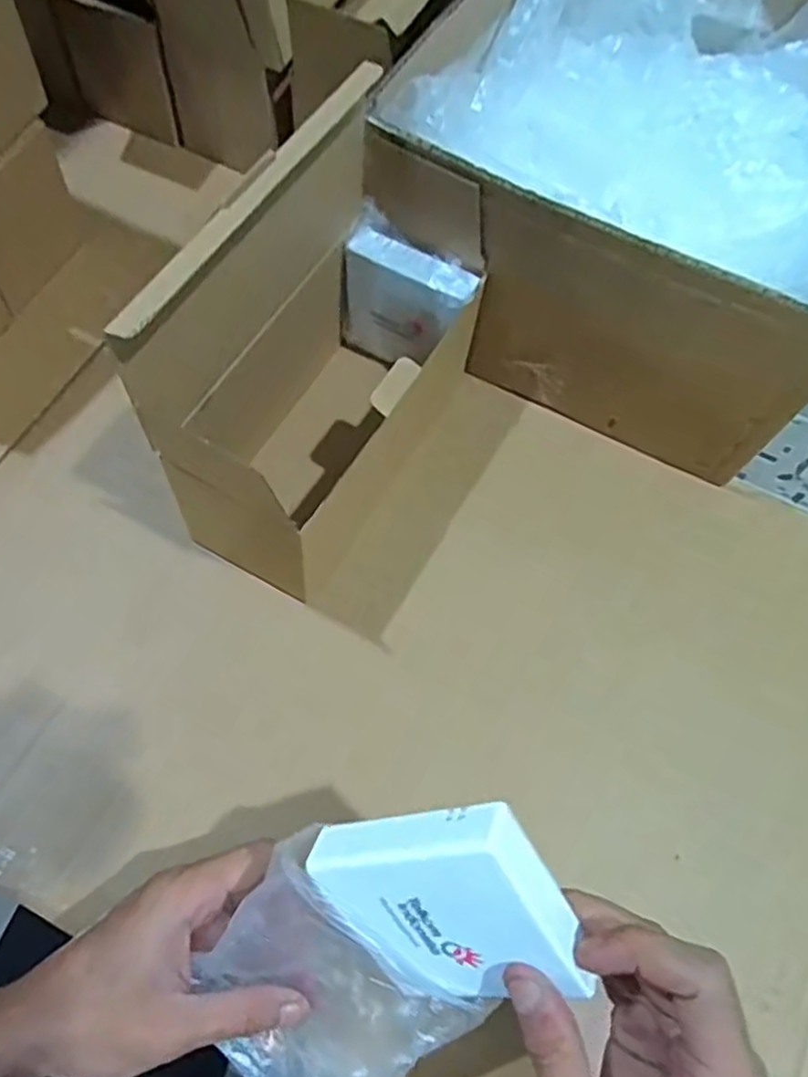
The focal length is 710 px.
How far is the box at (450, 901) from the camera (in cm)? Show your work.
Endpoints: (320, 831), (593, 995)
Actual size ≈ 12.2 cm
Apparent size = √((593 − 320)² + (995 − 831)²) = 318 px
Depth = focal length × actual size ÷ apparent size = 710 × 12.2 ÷ 318 = 27.2 cm
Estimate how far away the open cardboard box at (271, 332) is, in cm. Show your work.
Endpoints: (374, 66), (299, 599)
Actual size ≈ 31.3 cm
Apparent size = √((374 − 299)² + (599 − 66)²) = 538 px
Depth = focal length × actual size ÷ apparent size = 710 × 31.3 ÷ 538 = 41.3 cm
